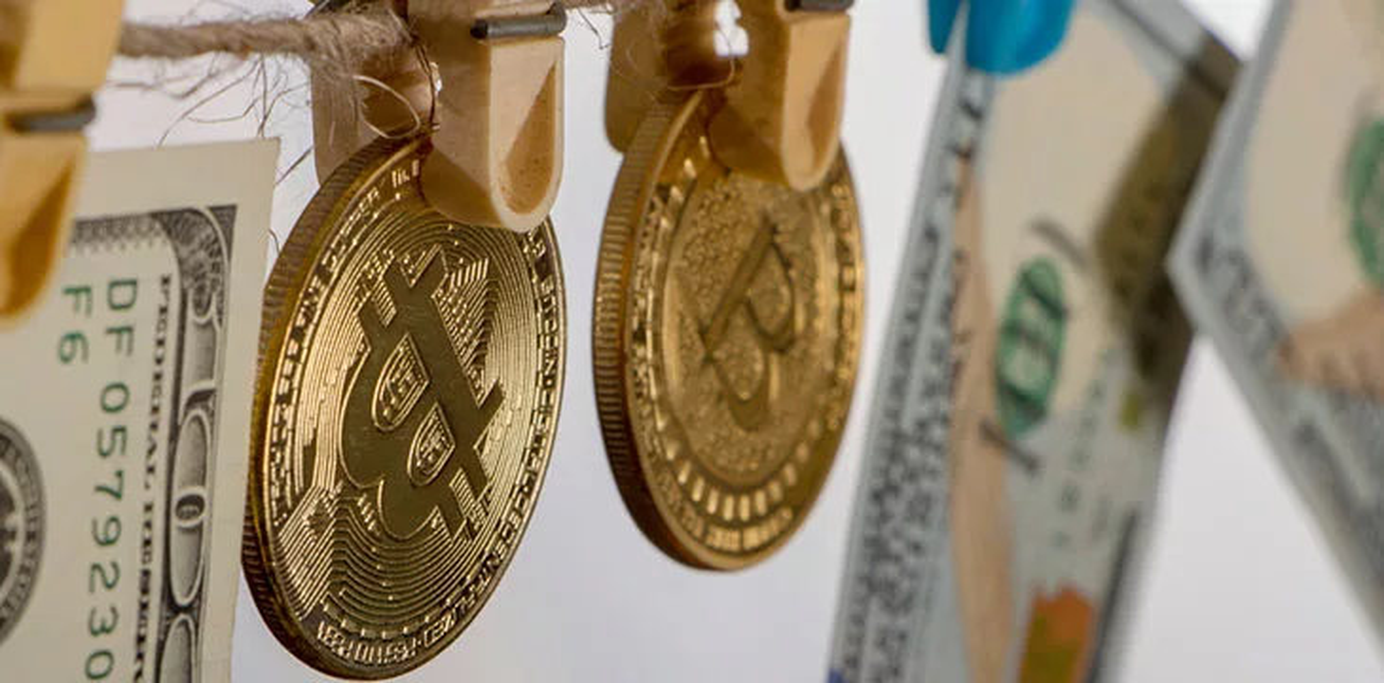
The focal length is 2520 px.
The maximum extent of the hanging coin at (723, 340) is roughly 4 centimetres.
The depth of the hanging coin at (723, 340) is 21 centimetres.
